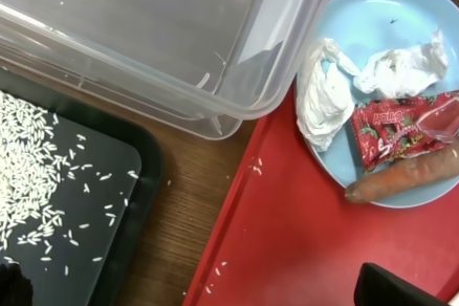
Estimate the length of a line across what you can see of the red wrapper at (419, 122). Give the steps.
Actual size ≈ 4.4 cm
Opposite edges: (412, 98), (428, 152)
Apparent size = sqrt((428 - 412)^2 + (152 - 98)^2) = 56 px
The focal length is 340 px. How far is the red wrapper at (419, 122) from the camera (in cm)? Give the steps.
Distance from the camera = focal length * actual size / apparent size = 340 * 4.4 / 56 = 26.7 cm
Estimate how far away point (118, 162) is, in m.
0.241
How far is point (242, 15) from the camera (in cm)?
25.9
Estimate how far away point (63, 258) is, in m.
0.232
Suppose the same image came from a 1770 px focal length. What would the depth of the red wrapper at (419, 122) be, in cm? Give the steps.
Distance from the camera = focal length * actual size / apparent size = 1770 * 4.4 / 56 = 139.1 cm
